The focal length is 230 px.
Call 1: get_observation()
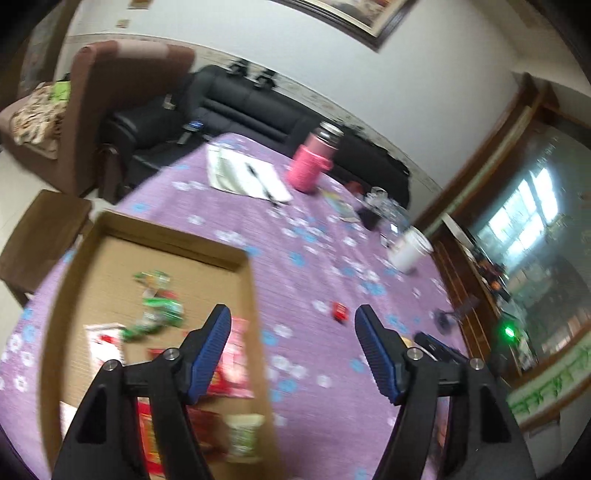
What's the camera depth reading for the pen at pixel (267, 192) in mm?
I'd say 472 millimeters.
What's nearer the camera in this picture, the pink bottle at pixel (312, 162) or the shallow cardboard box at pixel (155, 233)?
Looks like the shallow cardboard box.
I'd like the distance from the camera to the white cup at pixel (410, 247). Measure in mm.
That's 529 millimeters.
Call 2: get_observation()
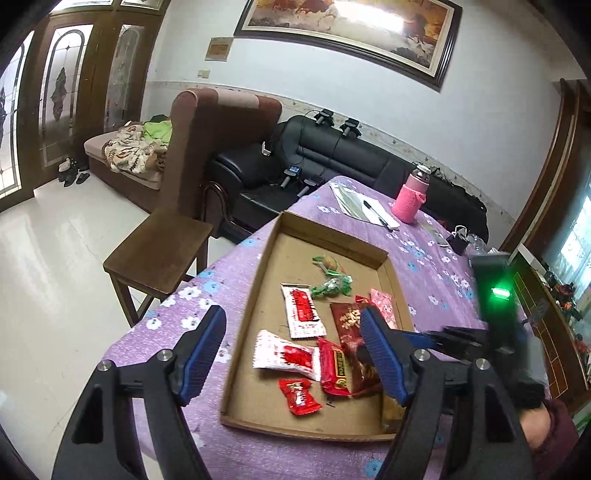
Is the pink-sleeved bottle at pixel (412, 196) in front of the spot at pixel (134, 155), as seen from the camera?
yes
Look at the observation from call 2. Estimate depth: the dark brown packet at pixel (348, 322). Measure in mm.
Around 243 millimeters.
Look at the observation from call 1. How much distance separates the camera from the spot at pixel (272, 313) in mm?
Estimated at 289 millimeters.
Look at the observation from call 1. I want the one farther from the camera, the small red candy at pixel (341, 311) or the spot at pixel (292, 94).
The spot at pixel (292, 94), I'd say.
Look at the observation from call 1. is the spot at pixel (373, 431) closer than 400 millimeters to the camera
yes
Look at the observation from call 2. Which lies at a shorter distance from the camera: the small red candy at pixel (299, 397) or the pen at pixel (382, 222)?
Pretty sure it's the small red candy.
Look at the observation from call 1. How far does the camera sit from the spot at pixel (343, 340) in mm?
The spot at pixel (343, 340) sits about 316 millimeters away.
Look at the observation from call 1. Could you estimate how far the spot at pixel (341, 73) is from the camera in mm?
That's 1225 millimeters.
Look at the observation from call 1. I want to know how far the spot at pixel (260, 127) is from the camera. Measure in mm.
Looks like 1272 millimeters.
